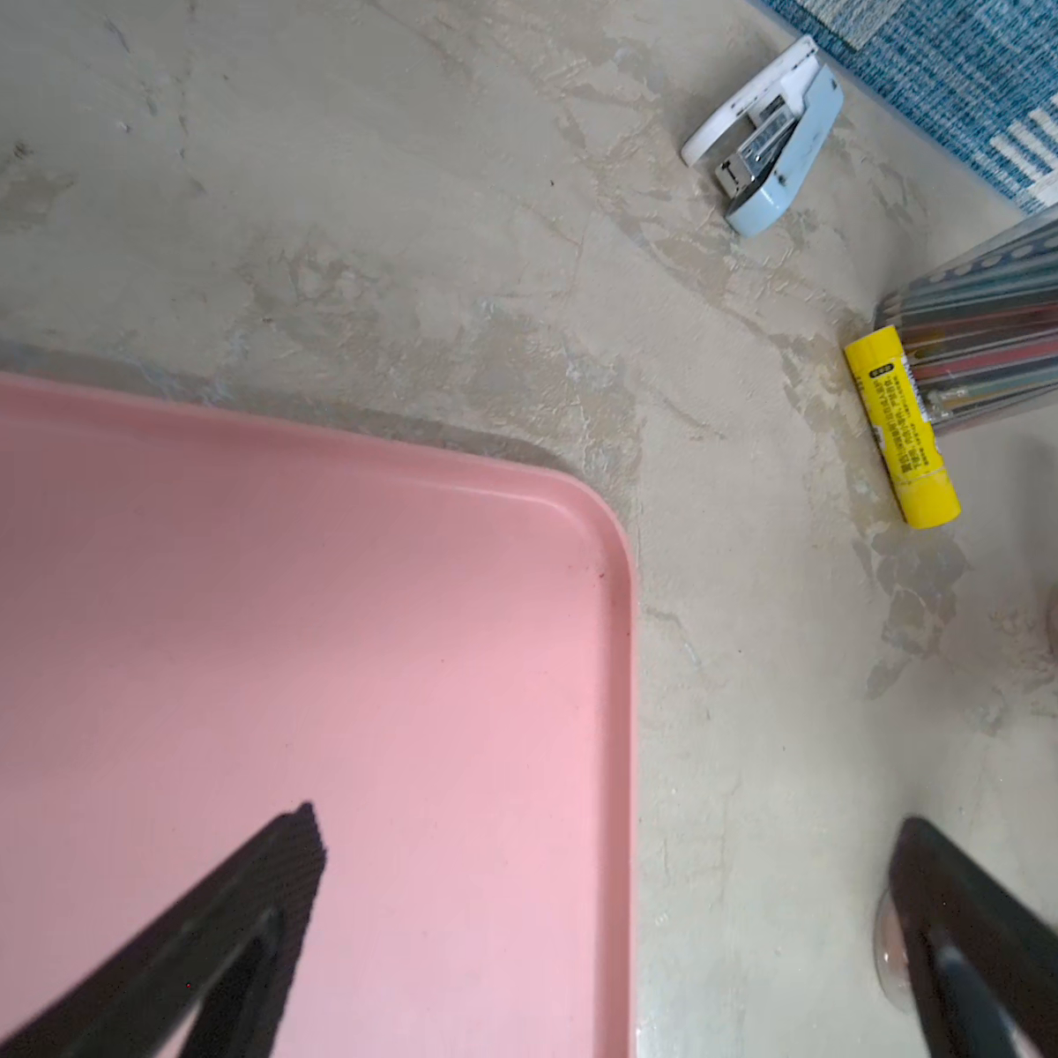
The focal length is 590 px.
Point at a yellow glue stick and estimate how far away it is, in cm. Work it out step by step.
Pixel: (902, 428)
Opposite edges: (868, 336), (936, 525)
Apparent size = sqrt((936 - 868)^2 + (525 - 336)^2) = 201 px
Real size: about 9.5 cm
Distance = focal length * real size / apparent size = 590 * 9.5 / 201 = 27.9 cm
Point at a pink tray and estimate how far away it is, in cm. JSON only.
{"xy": [144, 622], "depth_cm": 14.2}
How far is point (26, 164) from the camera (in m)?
0.150
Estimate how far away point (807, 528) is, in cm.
27.4
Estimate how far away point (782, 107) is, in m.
0.272
